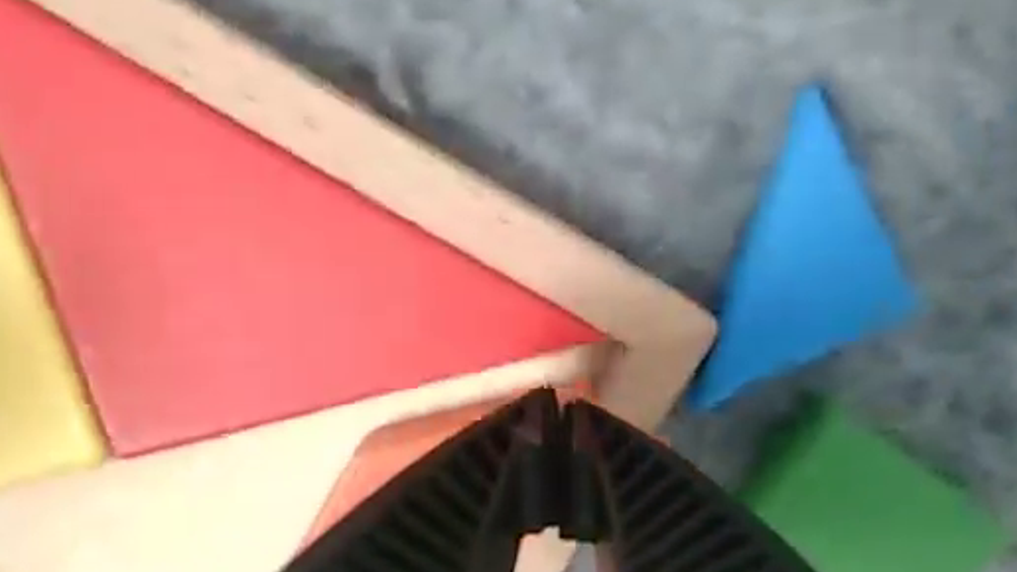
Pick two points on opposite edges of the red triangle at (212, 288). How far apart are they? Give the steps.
Actual span ≈ 4.8 cm
Opposite edges: (118, 454), (289, 156)
Apparent span = √((289 - 118)² + (454 - 156)²) = 344 px
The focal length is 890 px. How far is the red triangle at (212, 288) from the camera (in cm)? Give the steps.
Depth = focal length · actual span / apparent span = 890 · 4.8 / 344 = 12.4 cm
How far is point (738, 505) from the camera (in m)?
0.100
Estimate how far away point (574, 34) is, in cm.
12.2
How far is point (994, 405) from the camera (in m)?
0.136
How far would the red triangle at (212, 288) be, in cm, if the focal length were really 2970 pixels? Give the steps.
Depth = focal length · actual span / apparent span = 2970 · 4.8 / 344 = 41.4 cm
